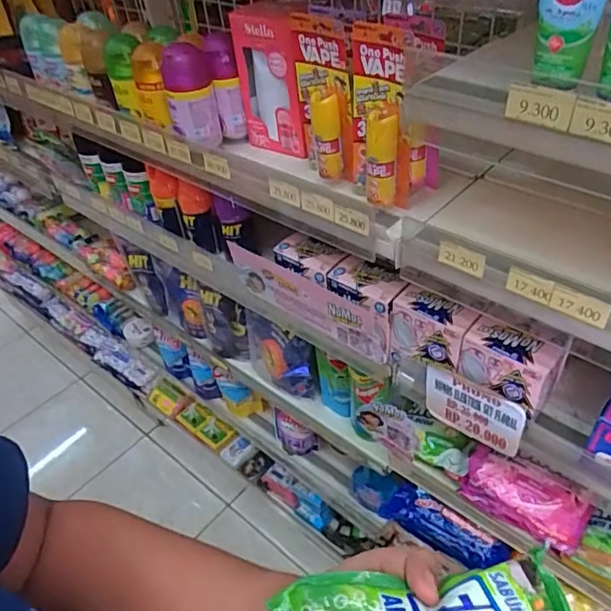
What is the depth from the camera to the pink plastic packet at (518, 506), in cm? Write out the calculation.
Opposite edges: (467, 463), (585, 529)
Physical size across the line of sight ≈ 19.4 cm
Size in pixels = √((585 − 467)² + (529 − 463)²) = 135 px
Focal length ≈ 540 px
Depth = focal length × physical size / size in pixels = 540 × 19.4 / 135 = 77.6 cm
